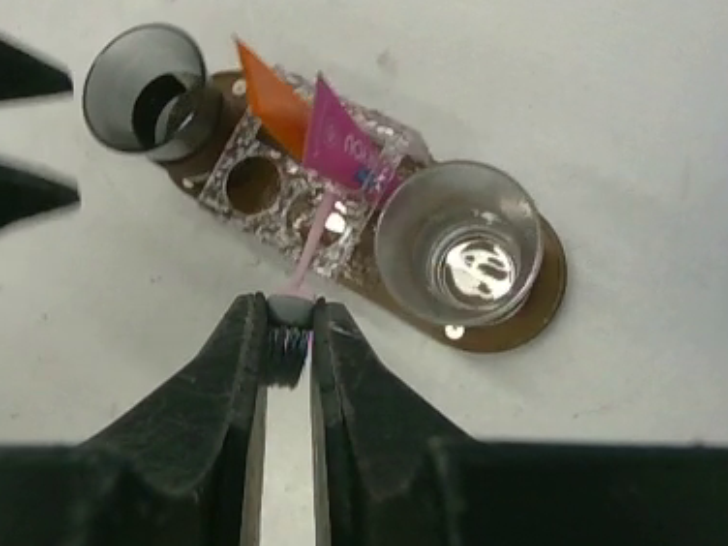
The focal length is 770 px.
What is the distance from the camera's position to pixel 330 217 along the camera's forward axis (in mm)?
430

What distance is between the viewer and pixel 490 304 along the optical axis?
0.43m

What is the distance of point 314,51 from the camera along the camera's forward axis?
564 millimetres

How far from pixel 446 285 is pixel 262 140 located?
136mm

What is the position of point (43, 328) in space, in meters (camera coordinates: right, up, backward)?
(-0.252, -0.044, -0.584)

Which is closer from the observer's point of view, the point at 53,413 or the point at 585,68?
the point at 585,68

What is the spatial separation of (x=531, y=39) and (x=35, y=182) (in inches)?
14.27

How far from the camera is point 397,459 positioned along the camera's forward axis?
7.6 cm

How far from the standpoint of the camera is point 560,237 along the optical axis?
0.50m

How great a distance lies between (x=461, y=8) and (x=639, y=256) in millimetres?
212

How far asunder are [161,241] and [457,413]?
25.2cm

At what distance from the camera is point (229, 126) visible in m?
0.49

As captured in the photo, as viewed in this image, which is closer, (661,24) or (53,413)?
(661,24)

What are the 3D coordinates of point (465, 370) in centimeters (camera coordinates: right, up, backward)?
(6.4, -6.2, -50.3)

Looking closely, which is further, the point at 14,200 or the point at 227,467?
the point at 14,200

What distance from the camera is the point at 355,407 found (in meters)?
0.09

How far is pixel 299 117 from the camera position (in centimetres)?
42.4

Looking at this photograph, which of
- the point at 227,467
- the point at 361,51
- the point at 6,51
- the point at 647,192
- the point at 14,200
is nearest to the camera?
the point at 227,467

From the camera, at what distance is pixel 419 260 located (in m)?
0.43

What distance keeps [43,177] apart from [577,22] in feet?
1.24

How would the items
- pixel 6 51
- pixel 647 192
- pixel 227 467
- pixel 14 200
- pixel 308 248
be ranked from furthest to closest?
pixel 647 192 → pixel 308 248 → pixel 6 51 → pixel 14 200 → pixel 227 467

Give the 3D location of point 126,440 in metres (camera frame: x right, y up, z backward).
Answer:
(-0.025, -0.017, -0.079)

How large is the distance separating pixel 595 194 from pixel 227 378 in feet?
1.44
